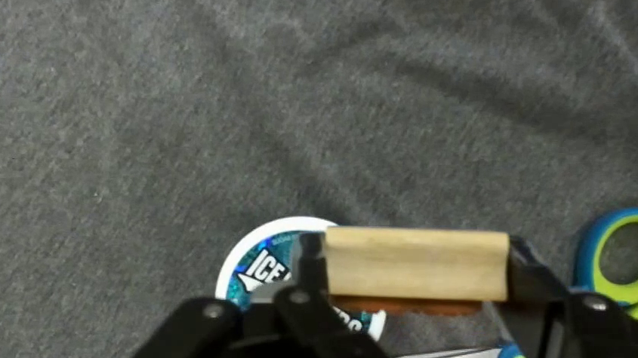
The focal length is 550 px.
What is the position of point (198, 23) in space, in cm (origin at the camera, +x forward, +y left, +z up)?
(27.0, 5.8, 7.4)

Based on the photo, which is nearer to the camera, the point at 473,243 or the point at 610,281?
the point at 473,243

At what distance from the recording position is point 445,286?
15.8cm

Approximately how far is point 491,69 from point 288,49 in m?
0.10

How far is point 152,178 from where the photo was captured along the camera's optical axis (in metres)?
0.27

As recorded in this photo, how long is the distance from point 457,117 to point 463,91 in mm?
13

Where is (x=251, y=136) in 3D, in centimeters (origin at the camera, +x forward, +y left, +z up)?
(26.9, 3.2, 2.1)

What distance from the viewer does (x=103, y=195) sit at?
0.869 feet

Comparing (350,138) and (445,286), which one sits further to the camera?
(350,138)

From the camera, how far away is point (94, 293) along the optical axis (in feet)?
0.86

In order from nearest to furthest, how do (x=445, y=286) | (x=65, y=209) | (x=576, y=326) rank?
1. (x=576, y=326)
2. (x=445, y=286)
3. (x=65, y=209)

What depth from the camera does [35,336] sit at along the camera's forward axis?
0.26 m

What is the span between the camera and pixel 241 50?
0.27 metres

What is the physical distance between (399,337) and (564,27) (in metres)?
0.17

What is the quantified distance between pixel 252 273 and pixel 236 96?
0.09 metres

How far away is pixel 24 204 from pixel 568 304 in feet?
0.80

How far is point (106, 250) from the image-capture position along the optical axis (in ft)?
0.86

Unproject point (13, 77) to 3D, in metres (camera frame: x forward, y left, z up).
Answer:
(0.267, 0.146, 0.048)

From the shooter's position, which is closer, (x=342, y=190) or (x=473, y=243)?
(x=473, y=243)

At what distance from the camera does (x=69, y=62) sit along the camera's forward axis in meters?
0.27

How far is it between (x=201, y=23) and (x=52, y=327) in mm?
162

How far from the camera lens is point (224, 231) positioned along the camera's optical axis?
0.27 m

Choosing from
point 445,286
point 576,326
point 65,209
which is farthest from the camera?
point 65,209
